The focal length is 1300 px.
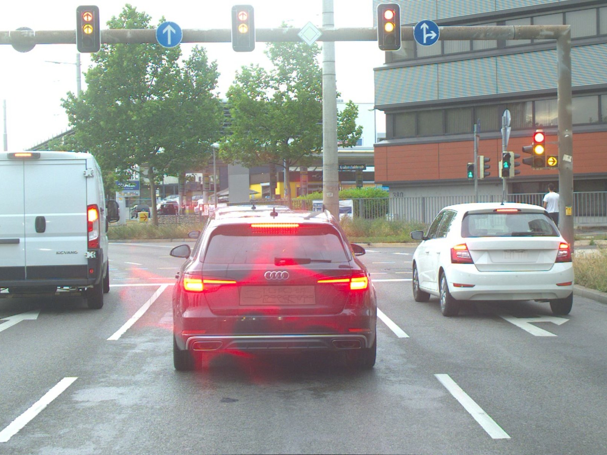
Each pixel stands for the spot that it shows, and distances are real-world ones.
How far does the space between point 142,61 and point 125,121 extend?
10.8ft

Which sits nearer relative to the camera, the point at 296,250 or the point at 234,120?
the point at 296,250

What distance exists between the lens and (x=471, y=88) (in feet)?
211

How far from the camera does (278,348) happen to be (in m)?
10.6

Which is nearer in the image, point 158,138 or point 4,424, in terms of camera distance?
point 4,424

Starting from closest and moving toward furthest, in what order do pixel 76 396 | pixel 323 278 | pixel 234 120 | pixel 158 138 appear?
1. pixel 76 396
2. pixel 323 278
3. pixel 158 138
4. pixel 234 120

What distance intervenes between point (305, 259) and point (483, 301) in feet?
20.3

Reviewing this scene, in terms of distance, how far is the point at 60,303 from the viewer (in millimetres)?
19366

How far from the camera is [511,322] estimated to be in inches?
617

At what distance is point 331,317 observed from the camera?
1065cm

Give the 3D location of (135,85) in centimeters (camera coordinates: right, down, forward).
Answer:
(-775, -650, 5998)

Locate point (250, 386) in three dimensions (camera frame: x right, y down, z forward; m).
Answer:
(-0.43, 1.28, 10.56)

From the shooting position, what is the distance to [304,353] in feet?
35.1

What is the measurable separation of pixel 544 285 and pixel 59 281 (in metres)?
6.50

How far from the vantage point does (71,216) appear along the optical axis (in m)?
17.7

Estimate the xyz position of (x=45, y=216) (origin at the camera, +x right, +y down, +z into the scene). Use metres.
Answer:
(-3.52, -0.15, 17.70)

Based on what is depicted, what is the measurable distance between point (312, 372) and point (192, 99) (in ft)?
163

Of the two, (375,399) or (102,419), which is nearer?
(102,419)

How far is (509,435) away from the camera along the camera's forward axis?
830cm

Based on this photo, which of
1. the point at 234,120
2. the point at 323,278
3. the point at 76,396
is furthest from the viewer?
the point at 234,120

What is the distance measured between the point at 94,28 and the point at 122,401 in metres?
19.8

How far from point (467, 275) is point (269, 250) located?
19.5 feet

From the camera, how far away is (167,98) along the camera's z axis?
5813 cm
